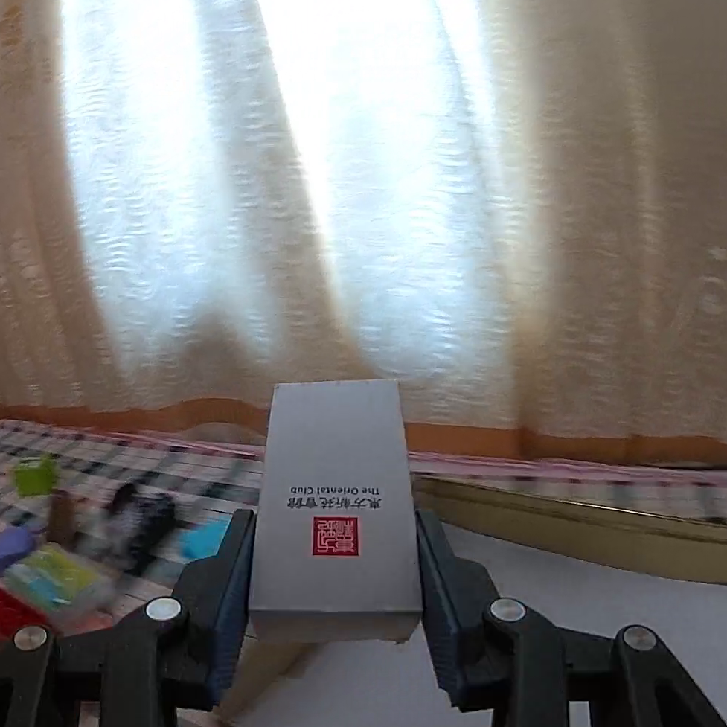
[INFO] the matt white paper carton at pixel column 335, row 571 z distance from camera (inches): 4.0
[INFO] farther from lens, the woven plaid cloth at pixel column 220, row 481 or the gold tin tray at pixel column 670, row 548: woven plaid cloth
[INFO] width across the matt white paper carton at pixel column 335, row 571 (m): 0.039
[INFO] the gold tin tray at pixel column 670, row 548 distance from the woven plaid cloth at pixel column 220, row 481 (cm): 36.4
